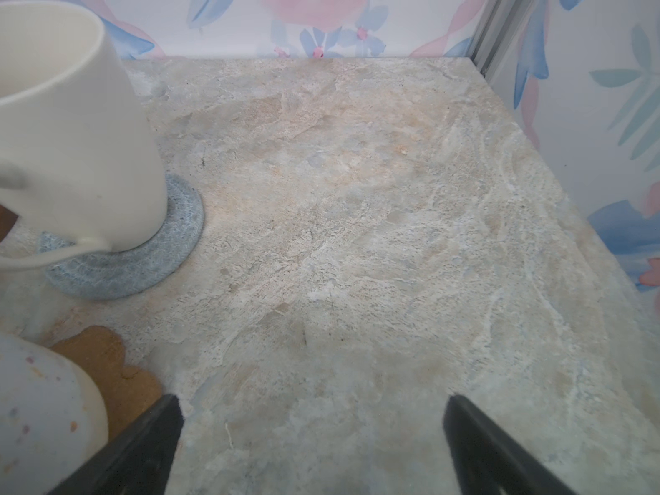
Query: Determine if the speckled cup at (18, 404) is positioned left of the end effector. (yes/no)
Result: yes
